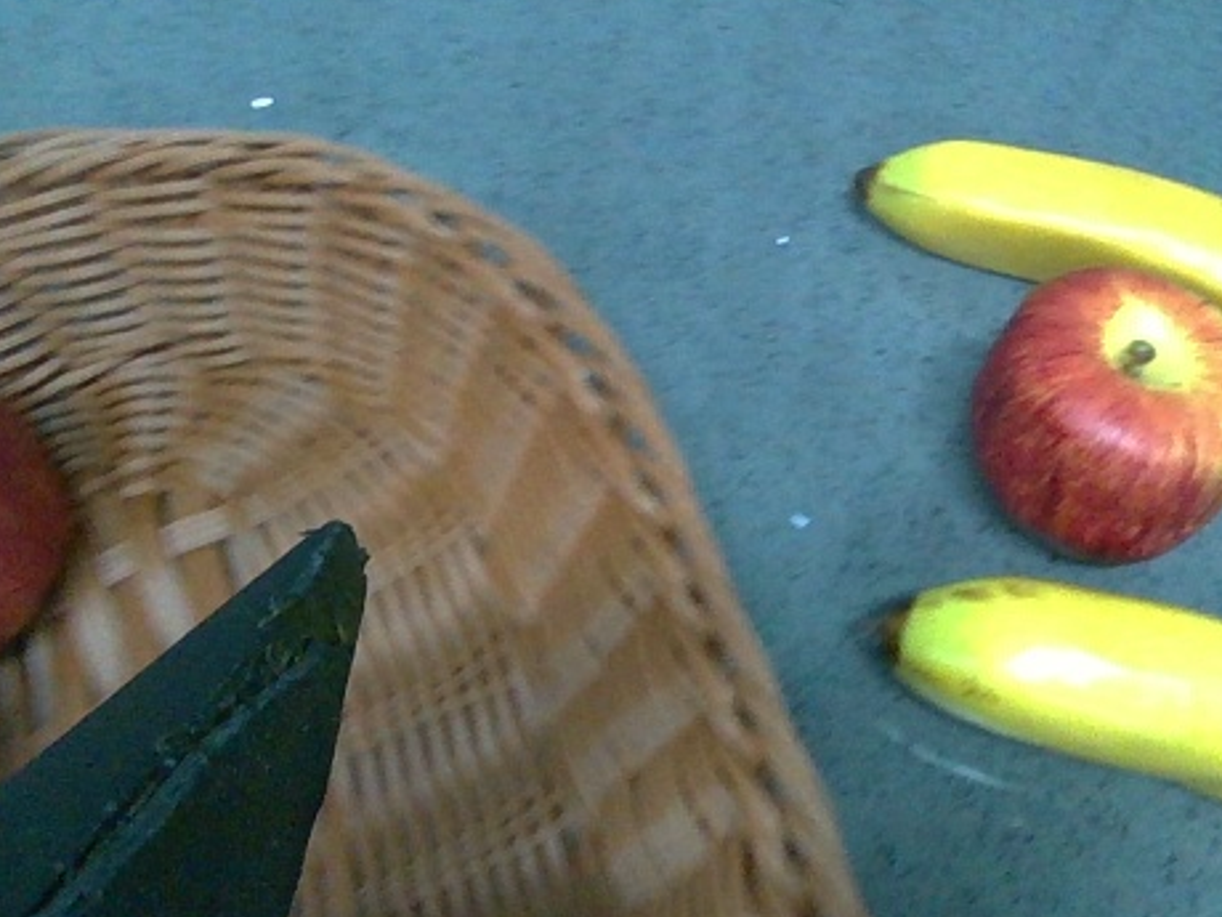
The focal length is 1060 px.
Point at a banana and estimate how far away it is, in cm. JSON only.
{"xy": [1106, 679], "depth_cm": 23.0}
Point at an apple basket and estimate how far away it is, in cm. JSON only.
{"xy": [261, 338], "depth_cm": 27.6}
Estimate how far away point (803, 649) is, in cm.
26.2
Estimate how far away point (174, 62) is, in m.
0.365
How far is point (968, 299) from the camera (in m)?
0.333
